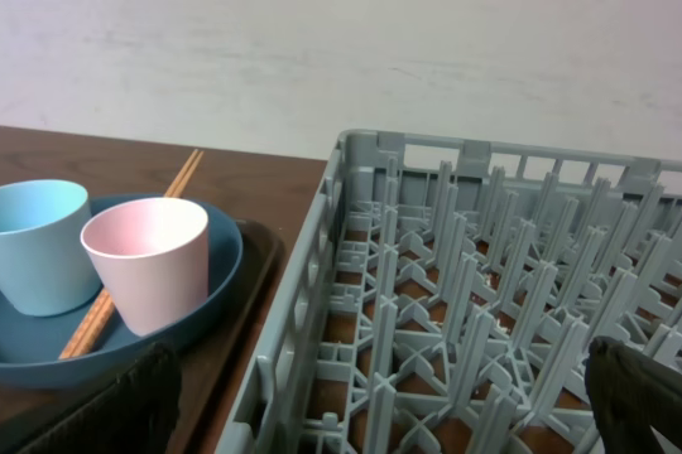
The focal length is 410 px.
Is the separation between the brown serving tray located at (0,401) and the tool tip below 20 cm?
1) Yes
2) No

2

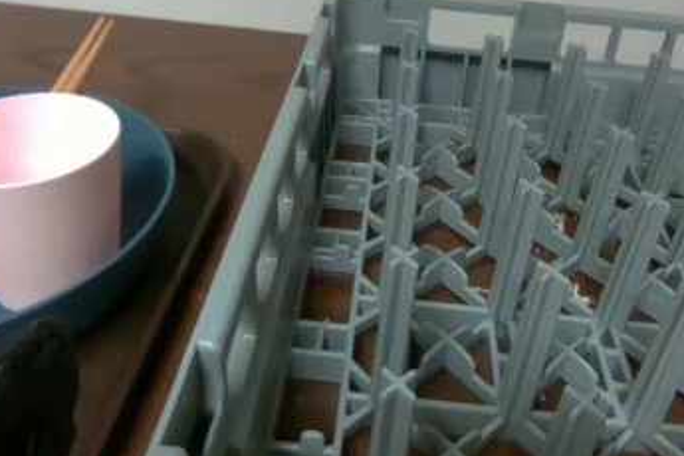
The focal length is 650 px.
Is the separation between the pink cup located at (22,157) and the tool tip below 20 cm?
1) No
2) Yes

1

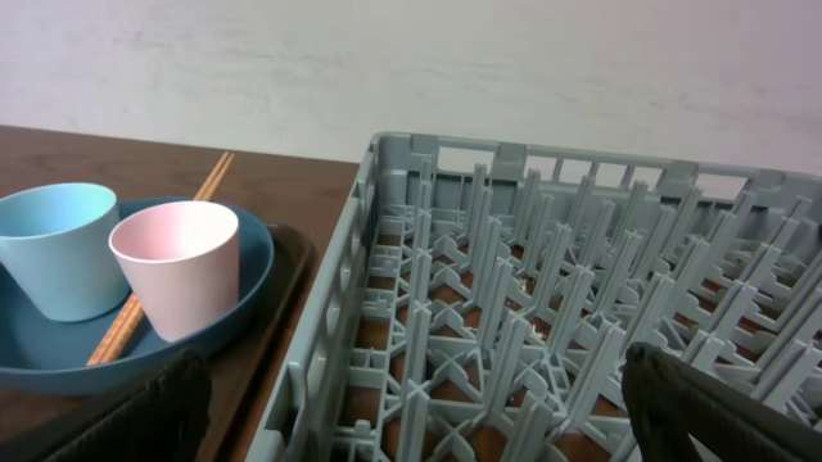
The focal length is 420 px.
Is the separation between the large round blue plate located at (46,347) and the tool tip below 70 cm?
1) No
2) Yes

2

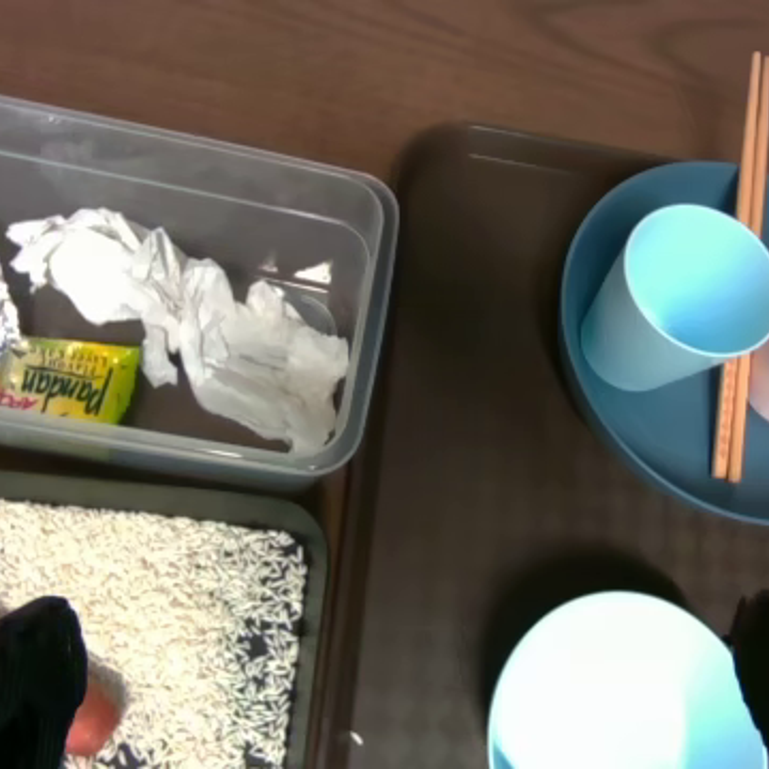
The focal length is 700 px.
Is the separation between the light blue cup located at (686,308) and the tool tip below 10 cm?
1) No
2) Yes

1

